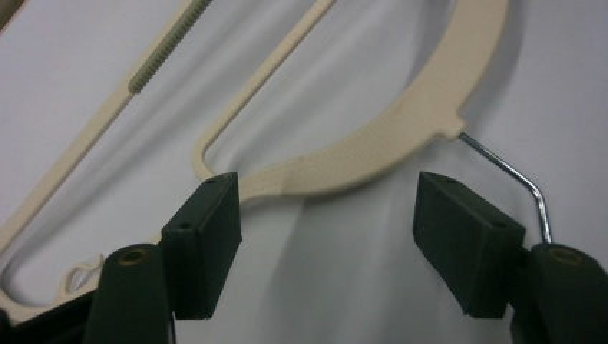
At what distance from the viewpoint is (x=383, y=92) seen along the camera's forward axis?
135mm

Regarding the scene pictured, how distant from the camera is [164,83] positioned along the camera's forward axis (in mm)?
192

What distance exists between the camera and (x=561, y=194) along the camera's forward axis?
0.098 meters

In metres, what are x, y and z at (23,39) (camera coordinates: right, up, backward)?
(-0.263, 0.124, -0.291)

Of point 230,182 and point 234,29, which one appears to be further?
point 234,29

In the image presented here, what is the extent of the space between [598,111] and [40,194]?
0.914 ft

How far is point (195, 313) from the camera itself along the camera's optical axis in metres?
0.073

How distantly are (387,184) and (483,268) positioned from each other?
0.179ft

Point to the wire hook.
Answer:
(514, 172)

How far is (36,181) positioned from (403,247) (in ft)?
0.743

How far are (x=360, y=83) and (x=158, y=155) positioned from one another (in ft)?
0.370

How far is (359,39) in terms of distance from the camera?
0.152m

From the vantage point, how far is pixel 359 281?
10.9 centimetres

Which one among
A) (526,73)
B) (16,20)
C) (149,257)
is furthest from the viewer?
(16,20)

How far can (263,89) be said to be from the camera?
16.0 cm

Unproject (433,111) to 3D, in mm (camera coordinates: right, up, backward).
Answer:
(52, 24, -123)

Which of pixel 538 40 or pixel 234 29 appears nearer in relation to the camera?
pixel 538 40

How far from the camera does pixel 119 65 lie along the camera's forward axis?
0.217m
